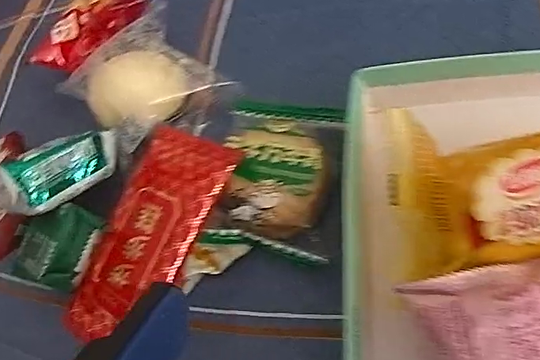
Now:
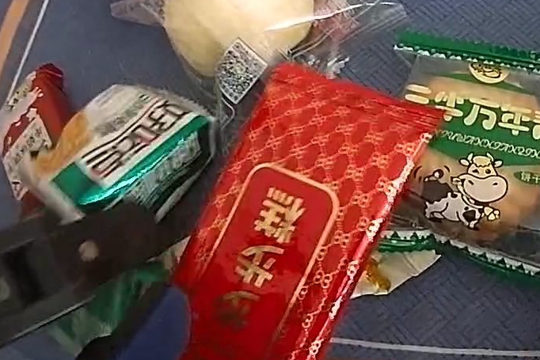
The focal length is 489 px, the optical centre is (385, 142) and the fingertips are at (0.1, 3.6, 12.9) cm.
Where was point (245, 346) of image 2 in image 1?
[125, 298]
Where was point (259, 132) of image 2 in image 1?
[141, 169]
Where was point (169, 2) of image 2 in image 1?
[90, 85]
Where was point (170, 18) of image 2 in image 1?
[91, 96]
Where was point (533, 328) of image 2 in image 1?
[314, 298]
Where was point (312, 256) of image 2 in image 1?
[162, 241]
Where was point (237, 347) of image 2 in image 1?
[121, 299]
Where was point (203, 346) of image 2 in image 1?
[103, 300]
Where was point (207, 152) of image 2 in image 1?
[113, 183]
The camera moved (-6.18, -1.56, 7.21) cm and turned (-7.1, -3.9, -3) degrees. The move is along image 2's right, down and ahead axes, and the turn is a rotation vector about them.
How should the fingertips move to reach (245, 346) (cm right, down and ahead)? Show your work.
In image 1: (125, 298)
Lens distortion: too large to triangulate
Depth by eye: about 11.4 cm
Right of the camera: about -3.6 cm
Down from the camera: about 5.3 cm
Offset = (right, down, depth) - fingertips = (-3.6, 5.3, 11.4) - (0.1, 3.6, 12.9) = (-3.7, 1.7, -1.5) cm
If I closed now, would that point be between the fingertips? maybe
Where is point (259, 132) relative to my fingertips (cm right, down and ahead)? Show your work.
In image 1: (141, 169)
Lens distortion: too large to triangulate
Depth by eye: about 13.8 cm
Right of the camera = (x - centre x) * depth / focal length = (259 - 385) * 13.8 / 489 = -3.6 cm
Down from the camera = (y - centre y) * depth / focal length = (132 - 142) * 13.8 / 489 = -0.3 cm
Offset = (right, down, depth) - fingertips = (-3.6, -0.3, 13.8) - (0.1, 3.6, 12.9) = (-3.7, -3.9, 0.9) cm
If I closed now, would that point be between the fingertips? no
